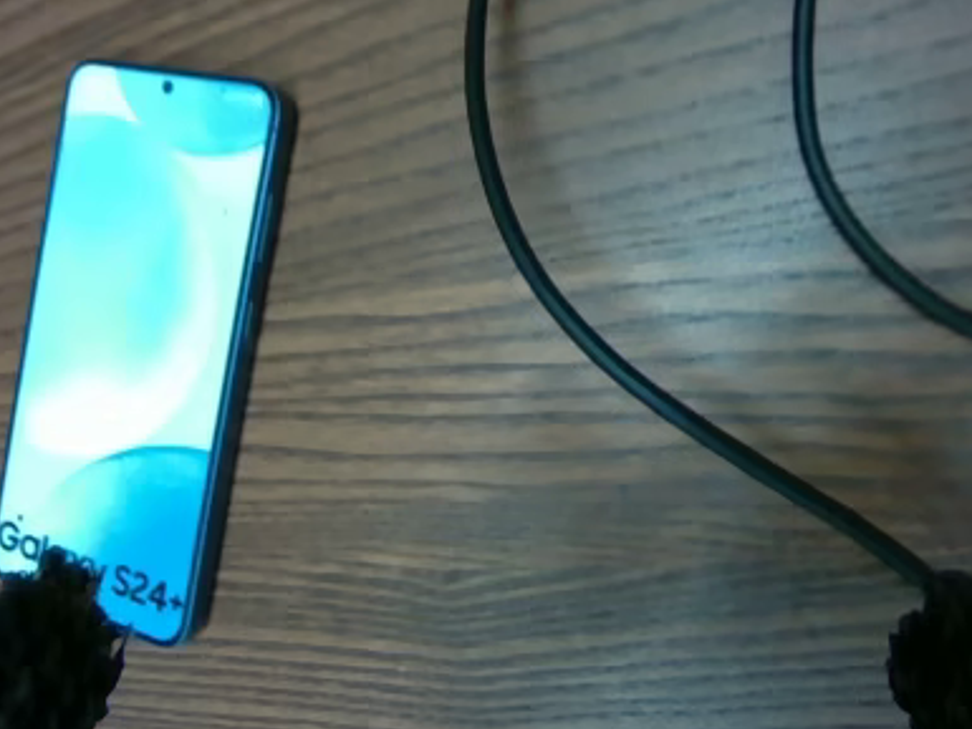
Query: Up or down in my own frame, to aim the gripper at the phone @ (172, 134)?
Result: up
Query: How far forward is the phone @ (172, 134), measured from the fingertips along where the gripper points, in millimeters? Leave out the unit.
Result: 152
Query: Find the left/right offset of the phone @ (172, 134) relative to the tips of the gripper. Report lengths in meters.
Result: left 0.097
